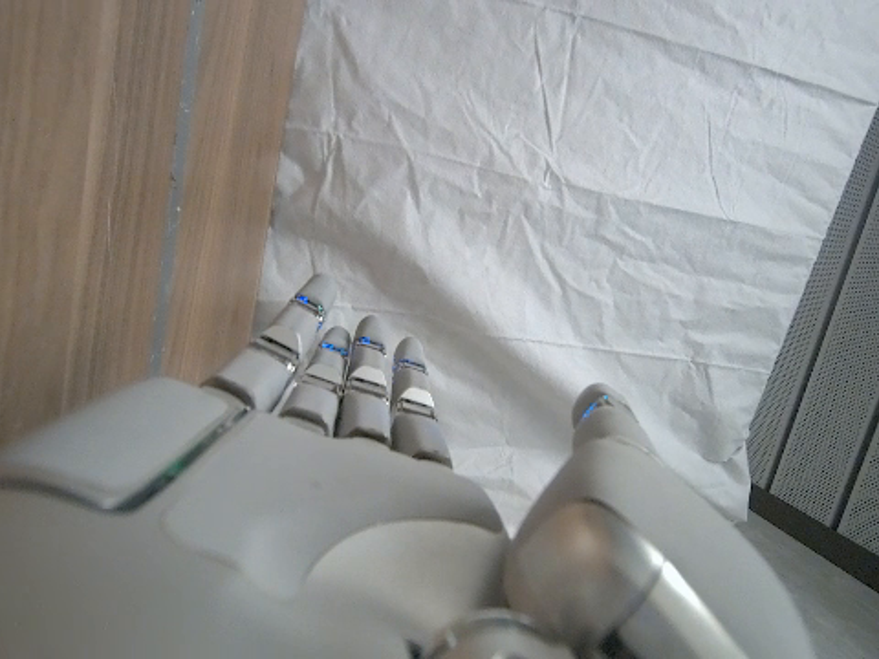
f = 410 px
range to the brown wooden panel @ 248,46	355 millimeters.
